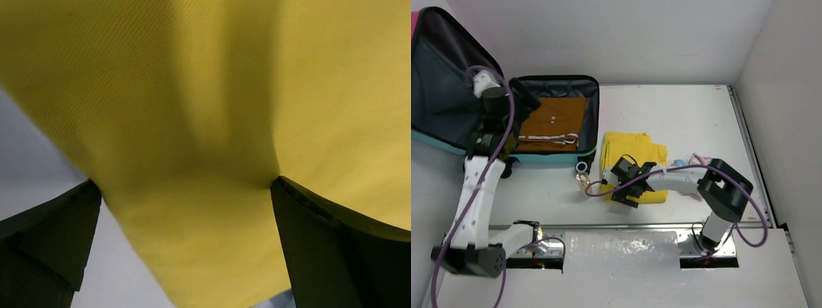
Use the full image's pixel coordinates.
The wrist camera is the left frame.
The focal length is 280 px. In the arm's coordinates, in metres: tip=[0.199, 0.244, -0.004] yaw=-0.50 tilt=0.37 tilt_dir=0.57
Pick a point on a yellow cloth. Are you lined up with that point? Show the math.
Yellow cloth: pixel (191, 74)
Spot straight below the gripper: (183, 183)
Error right in the picture ~ 0.003 m
Error up in the picture ~ 0.062 m
Picture right, in the arm's axes = (cos(yaw), sin(yaw)) = (cos(-0.50), sin(-0.50)) = (0.878, -0.479)
Picture up, in the arm's axes = (-sin(yaw), cos(yaw)) = (0.479, 0.878)
Move = error right * picture right + error up * picture up = 0.003 * (0.878, -0.479) + 0.062 * (0.479, 0.878) = (0.032, 0.053) m
New position = tip + move = (0.199, 0.244) + (0.032, 0.053) = (0.231, 0.297) m
Distance to move = sqrt(0.032**2 + 0.053**2) = 0.062 m
Lined up (within 0.02 m)? 0.062 >= 0.02, so no
